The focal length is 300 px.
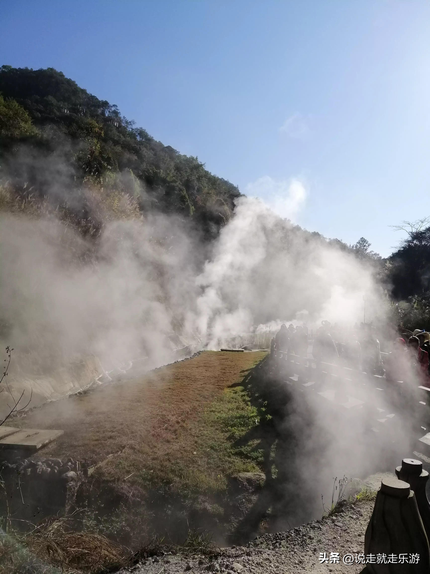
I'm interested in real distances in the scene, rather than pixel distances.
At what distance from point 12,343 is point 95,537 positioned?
7.46 metres

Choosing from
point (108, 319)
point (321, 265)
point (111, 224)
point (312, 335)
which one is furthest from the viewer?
point (321, 265)

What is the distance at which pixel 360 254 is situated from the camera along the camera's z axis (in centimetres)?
5322

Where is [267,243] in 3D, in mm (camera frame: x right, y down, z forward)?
(5747, -4815, 33062)

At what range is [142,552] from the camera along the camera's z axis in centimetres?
289

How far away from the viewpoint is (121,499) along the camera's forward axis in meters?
3.92

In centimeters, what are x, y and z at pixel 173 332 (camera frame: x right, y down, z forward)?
(-240, 264, 1731)

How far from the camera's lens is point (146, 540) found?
11.1ft

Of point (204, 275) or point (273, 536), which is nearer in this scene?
point (273, 536)

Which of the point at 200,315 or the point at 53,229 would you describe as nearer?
the point at 53,229

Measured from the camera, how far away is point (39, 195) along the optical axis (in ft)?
48.5

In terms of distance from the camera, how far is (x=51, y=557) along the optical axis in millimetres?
2525

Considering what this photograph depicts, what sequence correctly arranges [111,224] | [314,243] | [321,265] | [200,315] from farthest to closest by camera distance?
[314,243] → [321,265] → [200,315] → [111,224]

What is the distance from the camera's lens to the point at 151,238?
21.4m

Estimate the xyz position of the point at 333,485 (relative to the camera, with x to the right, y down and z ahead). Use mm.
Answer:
(1614, 2704, 4098)

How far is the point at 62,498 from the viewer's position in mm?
3902

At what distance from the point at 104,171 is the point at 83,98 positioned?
23.5 m

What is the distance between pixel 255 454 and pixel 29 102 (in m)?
32.0

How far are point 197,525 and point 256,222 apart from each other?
3253 centimetres

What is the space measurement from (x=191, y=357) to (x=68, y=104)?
99.7 feet

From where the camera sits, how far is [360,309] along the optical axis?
55.8ft

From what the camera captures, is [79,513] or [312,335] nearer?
[79,513]

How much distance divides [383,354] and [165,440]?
531 centimetres
